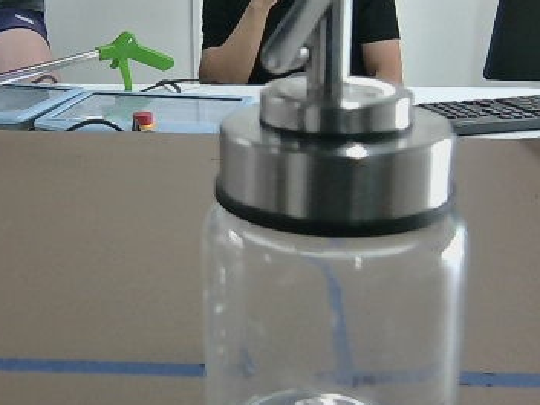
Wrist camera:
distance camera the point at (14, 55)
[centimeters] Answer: 152.1 cm
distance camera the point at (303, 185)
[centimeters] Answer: 13.3 cm
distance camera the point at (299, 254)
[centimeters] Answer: 13.7 cm
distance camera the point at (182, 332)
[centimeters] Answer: 38.0 cm
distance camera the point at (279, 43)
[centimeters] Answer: 14.8 cm
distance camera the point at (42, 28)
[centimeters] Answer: 164.7 cm
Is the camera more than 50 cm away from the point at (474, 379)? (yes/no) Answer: No
